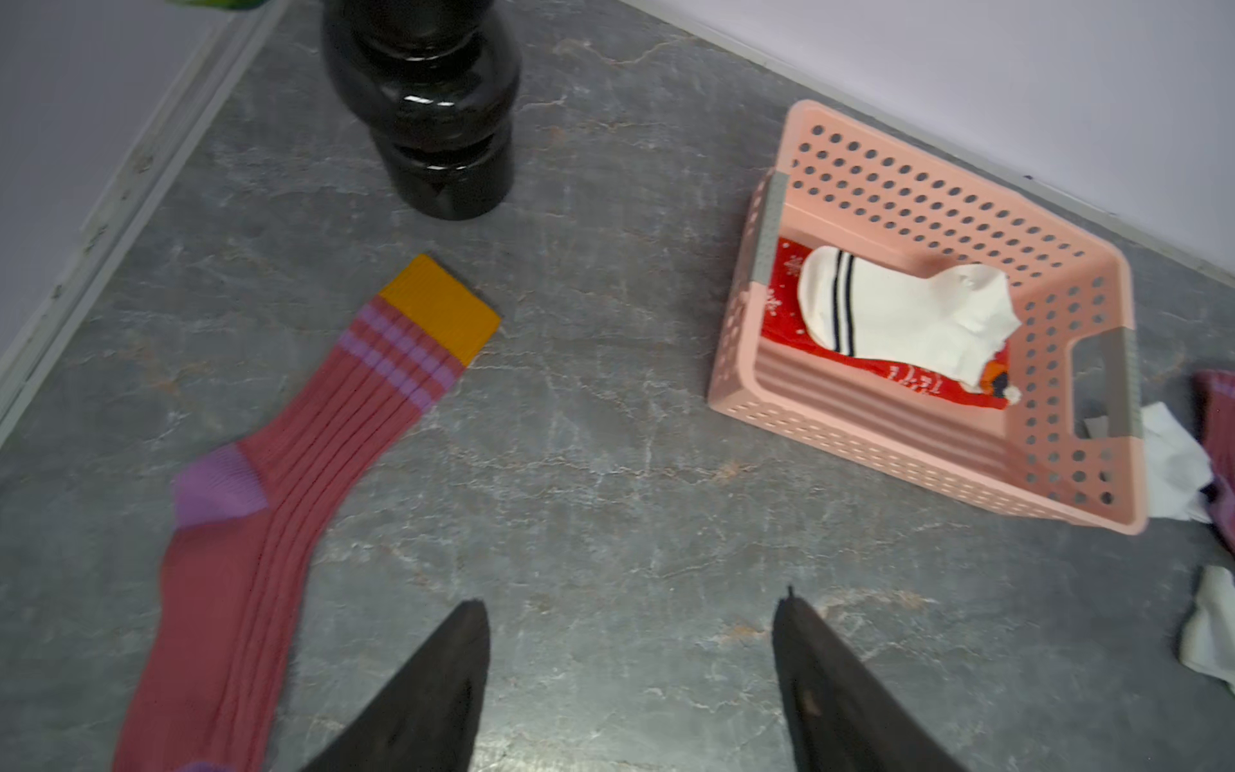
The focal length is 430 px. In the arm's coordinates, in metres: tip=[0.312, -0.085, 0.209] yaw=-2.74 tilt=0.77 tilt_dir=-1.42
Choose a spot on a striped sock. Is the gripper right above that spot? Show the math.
Striped sock: pixel (259, 496)
Going straight down, the gripper lands at: (551, 549)
Error right in the image ≈ -0.168 m
Error up in the image ≈ 0.030 m
Image right, in the arm's axes = (cos(yaw), sin(yaw)) = (cos(-2.74), sin(-2.74)) = (-0.920, -0.391)
Image up, in the arm's axes = (-sin(yaw), cos(yaw)) = (0.391, -0.920)
Move = error right × image right + error up × image up = -0.168 × (-0.920, -0.391) + 0.030 × (0.391, -0.920) = (0.166, 0.038) m
New position = tip + move = (0.312, -0.085) + (0.166, 0.038) = (0.478, -0.047) m
Length of the move = √(0.166² + 0.038²) = 0.170 m
Lined up (within 0.02 m)? 0.170 ≥ 0.02, so no
